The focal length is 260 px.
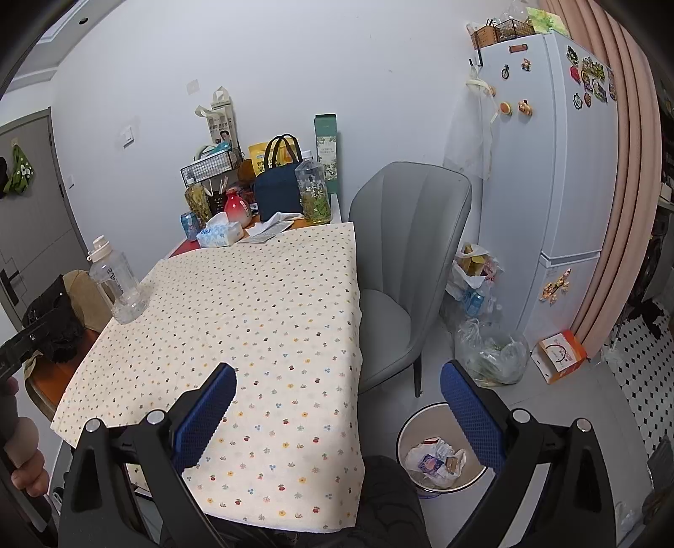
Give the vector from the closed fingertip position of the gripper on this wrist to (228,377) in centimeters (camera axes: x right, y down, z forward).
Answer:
(-4.8, 0.2, -2.9)

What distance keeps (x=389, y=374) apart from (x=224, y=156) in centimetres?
101.6

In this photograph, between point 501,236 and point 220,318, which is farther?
point 501,236

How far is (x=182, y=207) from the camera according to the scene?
1134 mm

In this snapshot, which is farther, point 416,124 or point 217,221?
point 416,124

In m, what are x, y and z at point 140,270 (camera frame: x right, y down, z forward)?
(-1.289, -0.120, 1.337)

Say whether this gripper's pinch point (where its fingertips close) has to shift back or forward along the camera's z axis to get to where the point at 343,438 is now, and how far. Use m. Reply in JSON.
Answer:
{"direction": "forward", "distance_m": 0.140}

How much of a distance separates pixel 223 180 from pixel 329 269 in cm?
74.3

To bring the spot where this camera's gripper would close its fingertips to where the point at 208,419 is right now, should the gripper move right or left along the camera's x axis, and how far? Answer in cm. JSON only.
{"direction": "left", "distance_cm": 4.9}

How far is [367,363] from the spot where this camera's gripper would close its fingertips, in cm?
60.2

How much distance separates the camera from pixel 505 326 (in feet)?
3.50

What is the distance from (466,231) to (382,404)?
953 mm

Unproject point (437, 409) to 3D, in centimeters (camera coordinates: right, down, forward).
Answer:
(25.7, 30.6, 57.7)

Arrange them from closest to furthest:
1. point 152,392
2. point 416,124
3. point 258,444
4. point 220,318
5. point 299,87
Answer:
point 258,444 → point 152,392 → point 220,318 → point 299,87 → point 416,124

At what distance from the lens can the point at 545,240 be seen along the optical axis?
0.72 metres

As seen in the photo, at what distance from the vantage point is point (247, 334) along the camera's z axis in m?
0.43

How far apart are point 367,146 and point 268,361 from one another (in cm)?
100.5

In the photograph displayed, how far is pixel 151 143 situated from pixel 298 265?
1.16 metres

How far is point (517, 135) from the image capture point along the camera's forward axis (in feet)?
2.23

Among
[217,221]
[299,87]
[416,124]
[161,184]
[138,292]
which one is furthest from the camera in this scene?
[161,184]

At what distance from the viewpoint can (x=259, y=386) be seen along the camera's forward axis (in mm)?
335

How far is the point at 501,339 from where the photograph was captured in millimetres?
936

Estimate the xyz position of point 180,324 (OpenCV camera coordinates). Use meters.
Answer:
(-0.334, 0.075, 0.475)

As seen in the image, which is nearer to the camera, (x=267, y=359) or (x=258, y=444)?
(x=258, y=444)

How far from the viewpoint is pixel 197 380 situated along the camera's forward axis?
13.90 inches

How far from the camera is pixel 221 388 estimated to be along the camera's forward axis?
9.3cm

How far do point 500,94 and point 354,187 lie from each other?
80.7cm
